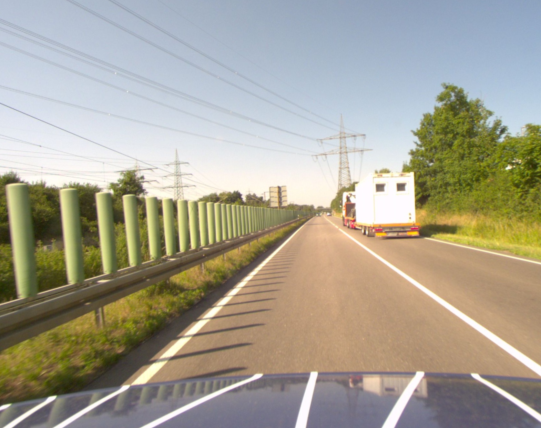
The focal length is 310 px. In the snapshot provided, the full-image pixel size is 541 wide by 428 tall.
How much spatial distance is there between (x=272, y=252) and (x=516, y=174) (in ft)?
41.4

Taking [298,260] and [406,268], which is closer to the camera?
[406,268]

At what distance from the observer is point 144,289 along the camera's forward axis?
5455 millimetres

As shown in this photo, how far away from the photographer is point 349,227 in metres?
29.5

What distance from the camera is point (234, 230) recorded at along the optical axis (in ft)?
39.6

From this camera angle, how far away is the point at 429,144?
1070 inches

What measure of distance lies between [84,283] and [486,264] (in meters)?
10.6

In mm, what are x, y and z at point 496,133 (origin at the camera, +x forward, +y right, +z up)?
(20738, 16531, 5882)

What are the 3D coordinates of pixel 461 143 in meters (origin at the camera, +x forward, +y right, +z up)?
(21.89, 14.48, 5.30)

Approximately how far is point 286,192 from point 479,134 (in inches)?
905

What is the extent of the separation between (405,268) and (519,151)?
1086 cm

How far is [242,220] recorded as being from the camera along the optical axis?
44.1 feet

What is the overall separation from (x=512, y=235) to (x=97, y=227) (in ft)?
53.8

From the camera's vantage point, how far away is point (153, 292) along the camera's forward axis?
557 centimetres

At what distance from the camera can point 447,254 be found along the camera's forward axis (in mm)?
10522

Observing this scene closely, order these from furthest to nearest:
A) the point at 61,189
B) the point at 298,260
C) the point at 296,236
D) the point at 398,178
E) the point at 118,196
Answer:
the point at 118,196, the point at 61,189, the point at 296,236, the point at 398,178, the point at 298,260

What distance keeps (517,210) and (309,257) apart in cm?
1166

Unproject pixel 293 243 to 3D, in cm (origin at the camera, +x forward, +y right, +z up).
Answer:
(1749, 138, -164)

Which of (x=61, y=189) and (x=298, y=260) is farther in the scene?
(x=61, y=189)

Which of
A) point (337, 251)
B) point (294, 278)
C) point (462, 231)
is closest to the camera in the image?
point (294, 278)

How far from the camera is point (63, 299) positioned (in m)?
4.25

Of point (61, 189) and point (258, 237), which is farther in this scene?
point (61, 189)

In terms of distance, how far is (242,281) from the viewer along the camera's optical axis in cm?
812
